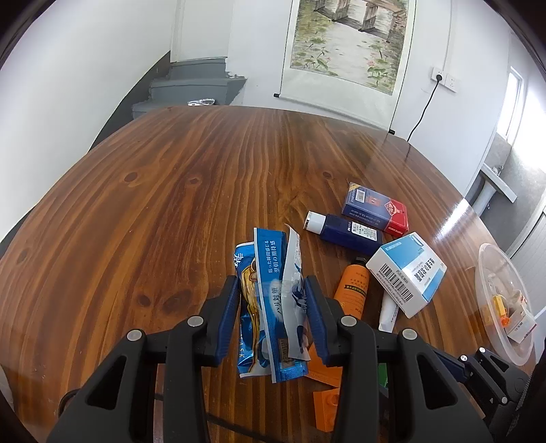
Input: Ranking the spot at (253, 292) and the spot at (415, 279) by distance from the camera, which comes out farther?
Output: the spot at (415, 279)
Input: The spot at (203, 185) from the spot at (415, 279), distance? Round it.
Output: about 26cm
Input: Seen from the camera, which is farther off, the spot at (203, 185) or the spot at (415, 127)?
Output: the spot at (415, 127)
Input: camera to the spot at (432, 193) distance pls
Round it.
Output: about 35cm
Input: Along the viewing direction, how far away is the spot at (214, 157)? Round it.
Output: about 32cm
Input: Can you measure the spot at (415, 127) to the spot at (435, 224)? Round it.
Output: about 98cm
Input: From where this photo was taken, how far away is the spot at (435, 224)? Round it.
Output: about 27cm
